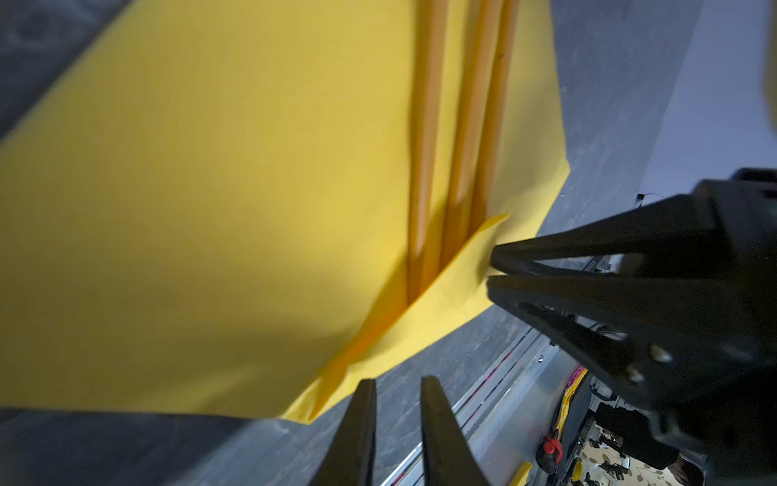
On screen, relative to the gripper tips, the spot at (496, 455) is lower.
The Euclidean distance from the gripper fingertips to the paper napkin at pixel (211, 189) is 3.2 in.
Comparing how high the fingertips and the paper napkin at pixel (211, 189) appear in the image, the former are lower.
